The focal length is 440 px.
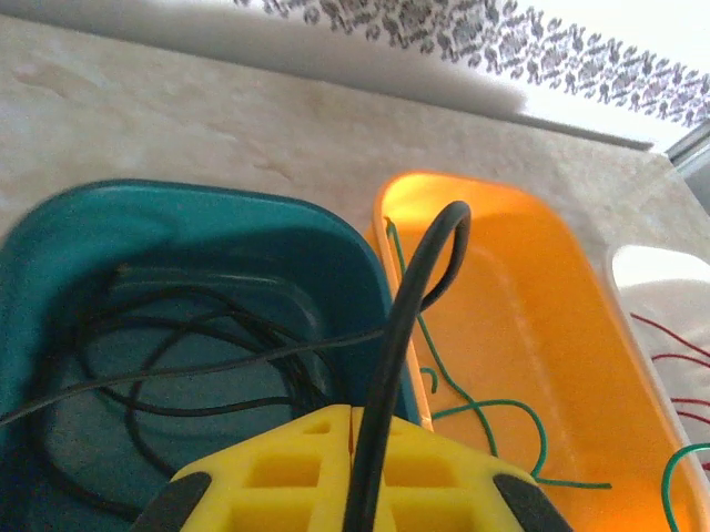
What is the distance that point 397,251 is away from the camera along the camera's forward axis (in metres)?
0.304

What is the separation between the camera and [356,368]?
230 millimetres

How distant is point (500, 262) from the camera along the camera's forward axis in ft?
1.134

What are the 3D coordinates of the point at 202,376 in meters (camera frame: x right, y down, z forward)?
(-0.075, 0.055, 0.225)

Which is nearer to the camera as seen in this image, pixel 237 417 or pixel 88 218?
pixel 88 218

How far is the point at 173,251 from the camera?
23.1 cm

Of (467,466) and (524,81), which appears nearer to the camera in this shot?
(467,466)

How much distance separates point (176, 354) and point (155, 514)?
18.2cm

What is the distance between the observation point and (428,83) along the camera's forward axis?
45.8cm

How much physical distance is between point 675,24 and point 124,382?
1.984 feet

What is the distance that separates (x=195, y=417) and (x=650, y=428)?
254 mm

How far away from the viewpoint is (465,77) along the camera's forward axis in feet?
1.506

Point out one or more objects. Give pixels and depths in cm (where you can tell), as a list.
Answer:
- black cable (405, 299)
- teal tray (166, 194): 20.1 cm

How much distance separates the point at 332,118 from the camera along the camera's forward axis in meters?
0.377

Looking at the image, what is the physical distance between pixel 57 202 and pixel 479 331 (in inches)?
10.32

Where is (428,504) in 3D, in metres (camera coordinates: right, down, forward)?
(0.011, 0.032, 0.059)

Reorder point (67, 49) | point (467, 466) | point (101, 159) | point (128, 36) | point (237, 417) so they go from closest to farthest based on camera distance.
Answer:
point (467, 466)
point (237, 417)
point (101, 159)
point (67, 49)
point (128, 36)

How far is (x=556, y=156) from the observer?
0.494 metres
